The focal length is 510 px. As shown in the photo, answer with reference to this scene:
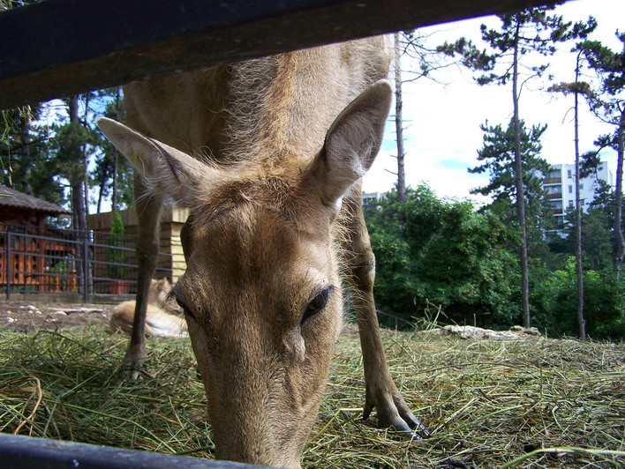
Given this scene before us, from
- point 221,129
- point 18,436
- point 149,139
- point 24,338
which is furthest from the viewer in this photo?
point 24,338

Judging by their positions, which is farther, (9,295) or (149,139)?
(9,295)

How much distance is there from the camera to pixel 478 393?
396 centimetres

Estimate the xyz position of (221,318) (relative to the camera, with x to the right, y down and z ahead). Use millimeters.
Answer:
(-384, 355, 2146)

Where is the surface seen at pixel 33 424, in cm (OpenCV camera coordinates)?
(-158, 108, 289)

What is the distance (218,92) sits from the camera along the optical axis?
163 inches

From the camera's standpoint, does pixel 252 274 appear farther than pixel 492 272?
No

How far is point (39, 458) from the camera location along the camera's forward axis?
846 millimetres

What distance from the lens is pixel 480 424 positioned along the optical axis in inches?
128

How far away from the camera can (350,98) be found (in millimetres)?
4098

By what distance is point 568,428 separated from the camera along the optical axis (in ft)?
10.2

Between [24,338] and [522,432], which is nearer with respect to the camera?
[522,432]

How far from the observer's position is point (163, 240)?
18969 mm

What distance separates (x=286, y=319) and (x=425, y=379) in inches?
111

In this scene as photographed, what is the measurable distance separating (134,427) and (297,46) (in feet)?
9.33

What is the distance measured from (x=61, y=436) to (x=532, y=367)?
4.13 m

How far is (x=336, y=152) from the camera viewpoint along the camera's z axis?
8.19 feet

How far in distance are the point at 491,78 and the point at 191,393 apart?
25.8 metres

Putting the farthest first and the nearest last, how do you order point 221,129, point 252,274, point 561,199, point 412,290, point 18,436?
point 561,199, point 412,290, point 221,129, point 252,274, point 18,436

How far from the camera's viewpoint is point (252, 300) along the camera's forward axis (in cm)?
214

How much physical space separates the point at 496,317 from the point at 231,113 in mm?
26483

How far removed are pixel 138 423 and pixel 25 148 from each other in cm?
2453

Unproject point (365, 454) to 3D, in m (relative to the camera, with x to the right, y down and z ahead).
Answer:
(0.30, 1.23, 2.84)
